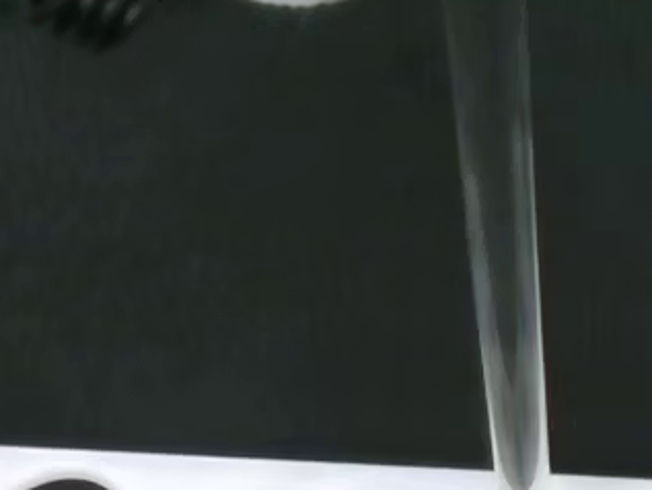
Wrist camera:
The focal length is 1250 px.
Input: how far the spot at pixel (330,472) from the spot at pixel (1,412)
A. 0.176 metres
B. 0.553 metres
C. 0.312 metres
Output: A.
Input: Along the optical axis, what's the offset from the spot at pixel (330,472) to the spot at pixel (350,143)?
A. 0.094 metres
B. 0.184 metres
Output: B.
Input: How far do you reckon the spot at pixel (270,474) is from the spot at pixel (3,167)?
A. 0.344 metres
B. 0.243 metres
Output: B.
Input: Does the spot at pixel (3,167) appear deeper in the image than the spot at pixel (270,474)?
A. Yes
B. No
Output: A.
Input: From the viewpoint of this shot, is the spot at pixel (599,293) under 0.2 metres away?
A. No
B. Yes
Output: A.
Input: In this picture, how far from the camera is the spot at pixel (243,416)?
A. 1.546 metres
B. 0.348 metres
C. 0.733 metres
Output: B.
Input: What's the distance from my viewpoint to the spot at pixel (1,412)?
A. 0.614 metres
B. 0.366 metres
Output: B.
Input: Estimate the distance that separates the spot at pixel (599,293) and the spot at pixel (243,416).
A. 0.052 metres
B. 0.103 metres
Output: B.
